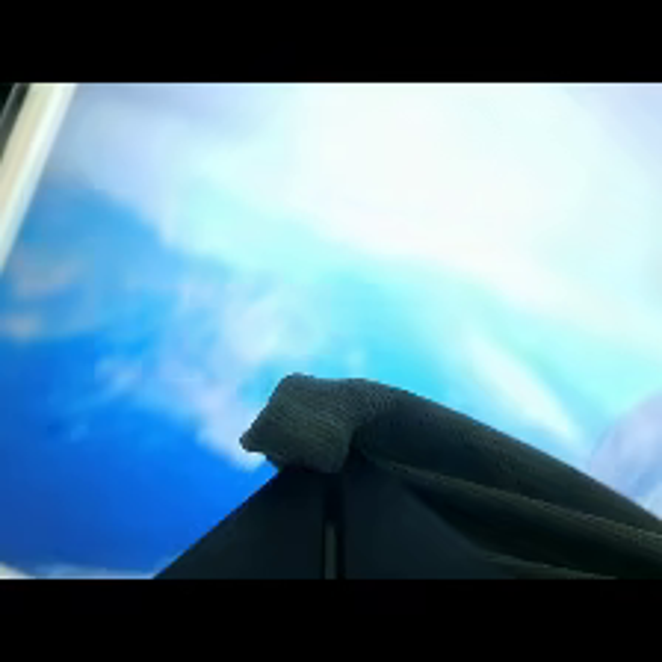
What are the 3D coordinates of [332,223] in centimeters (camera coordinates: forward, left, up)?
(37.4, -1.3, 6.3)

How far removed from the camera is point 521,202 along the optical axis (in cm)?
35.3

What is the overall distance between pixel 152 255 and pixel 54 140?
98 millimetres

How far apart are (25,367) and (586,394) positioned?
299 mm

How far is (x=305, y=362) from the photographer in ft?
1.204

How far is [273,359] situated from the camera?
37.1cm

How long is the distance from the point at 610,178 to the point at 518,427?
5.07 inches

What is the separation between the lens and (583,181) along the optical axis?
34.7 centimetres

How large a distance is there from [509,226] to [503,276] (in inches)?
1.01

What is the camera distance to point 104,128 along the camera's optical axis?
1.350ft

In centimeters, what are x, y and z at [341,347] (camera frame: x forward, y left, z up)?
(36.4, -1.7, -0.2)

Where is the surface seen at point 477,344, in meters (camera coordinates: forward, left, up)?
(0.350, -0.083, 0.000)

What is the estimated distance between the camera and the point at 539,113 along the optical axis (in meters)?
0.355

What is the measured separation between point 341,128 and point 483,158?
0.076 m

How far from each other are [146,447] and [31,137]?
193mm

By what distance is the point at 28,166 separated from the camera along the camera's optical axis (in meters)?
0.411

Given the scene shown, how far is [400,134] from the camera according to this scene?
371 millimetres

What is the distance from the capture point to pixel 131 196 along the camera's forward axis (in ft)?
1.319
